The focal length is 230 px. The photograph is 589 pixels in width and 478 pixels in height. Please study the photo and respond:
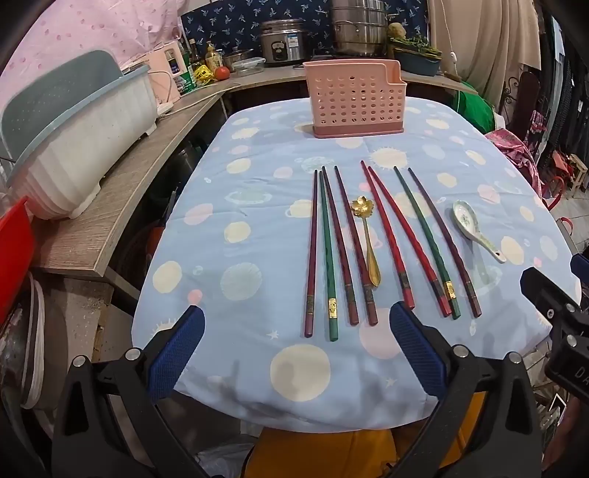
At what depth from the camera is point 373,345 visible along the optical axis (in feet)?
0.572

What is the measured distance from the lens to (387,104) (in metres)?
0.338

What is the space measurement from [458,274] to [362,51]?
1.034m

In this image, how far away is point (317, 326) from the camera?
7.68 inches

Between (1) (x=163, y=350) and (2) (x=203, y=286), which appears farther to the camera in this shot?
(2) (x=203, y=286)

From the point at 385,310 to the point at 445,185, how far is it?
220 mm

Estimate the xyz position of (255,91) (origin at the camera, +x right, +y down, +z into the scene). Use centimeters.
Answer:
(-16.6, -62.0, 79.7)

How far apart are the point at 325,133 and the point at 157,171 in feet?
1.033

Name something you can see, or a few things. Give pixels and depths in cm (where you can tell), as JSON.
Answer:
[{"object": "blue patterned tablecloth", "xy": [258, 221], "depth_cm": 28.6}, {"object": "rice cooker", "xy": [283, 40]}, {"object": "gold flower-shaped spoon", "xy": [366, 235], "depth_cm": 24.8}, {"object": "pink perforated utensil holder", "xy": [357, 99], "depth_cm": 33.2}, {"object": "white ceramic spoon", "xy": [475, 228], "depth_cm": 22.2}, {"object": "wooden counter", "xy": [121, 206], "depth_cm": 25.4}]

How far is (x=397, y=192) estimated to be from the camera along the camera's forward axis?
11.17 inches

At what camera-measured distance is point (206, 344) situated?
0.194 m

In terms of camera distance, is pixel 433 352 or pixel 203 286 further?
pixel 203 286

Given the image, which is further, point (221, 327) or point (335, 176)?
point (335, 176)

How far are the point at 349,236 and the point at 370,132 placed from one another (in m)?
0.253

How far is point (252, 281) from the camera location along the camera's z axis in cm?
23.3

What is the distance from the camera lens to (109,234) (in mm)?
221

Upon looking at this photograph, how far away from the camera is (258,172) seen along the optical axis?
1.157 feet

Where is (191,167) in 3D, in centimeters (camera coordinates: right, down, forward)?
(-33.7, -23.1, 66.1)
